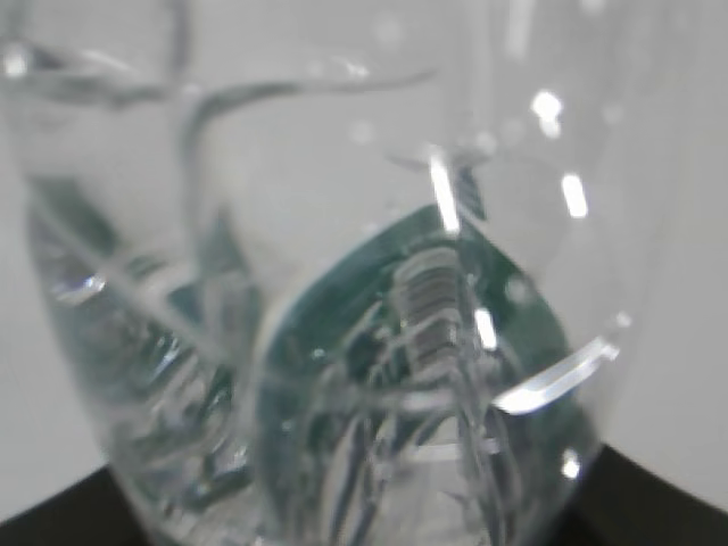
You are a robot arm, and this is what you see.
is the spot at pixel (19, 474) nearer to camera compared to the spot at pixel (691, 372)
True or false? False
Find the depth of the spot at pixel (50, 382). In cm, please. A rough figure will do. Close to 35 centimeters.
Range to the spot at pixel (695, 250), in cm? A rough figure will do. Roughly 30 centimeters.
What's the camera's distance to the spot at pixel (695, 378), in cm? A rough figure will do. Estimated at 29 centimeters.
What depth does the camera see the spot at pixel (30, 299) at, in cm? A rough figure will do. About 33 centimeters.
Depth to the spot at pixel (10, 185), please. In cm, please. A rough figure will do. Approximately 31 centimeters.
